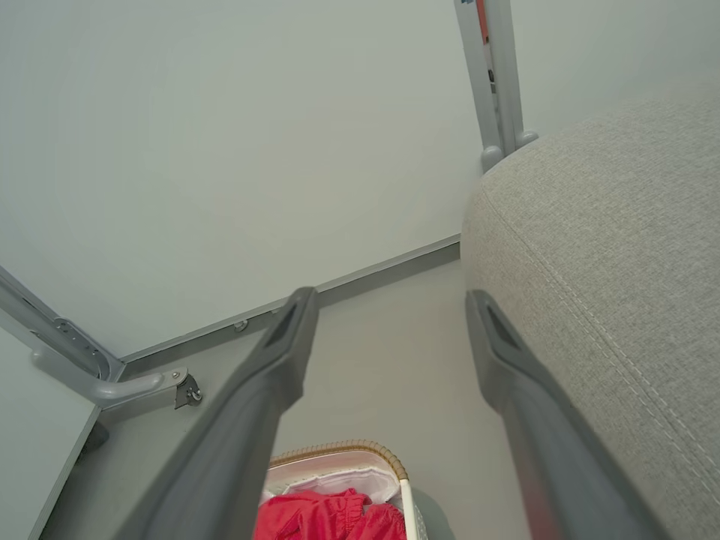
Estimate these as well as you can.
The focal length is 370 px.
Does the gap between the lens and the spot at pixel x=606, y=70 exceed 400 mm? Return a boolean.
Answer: True
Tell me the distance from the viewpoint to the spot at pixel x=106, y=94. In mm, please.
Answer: Approx. 563 mm
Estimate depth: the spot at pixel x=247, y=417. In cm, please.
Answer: Approx. 7.0 cm
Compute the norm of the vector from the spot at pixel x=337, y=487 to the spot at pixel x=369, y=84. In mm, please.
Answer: Approx. 580 mm
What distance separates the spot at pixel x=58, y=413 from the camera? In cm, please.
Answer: Approx. 69.4 cm
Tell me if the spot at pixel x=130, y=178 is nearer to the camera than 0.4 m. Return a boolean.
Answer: False
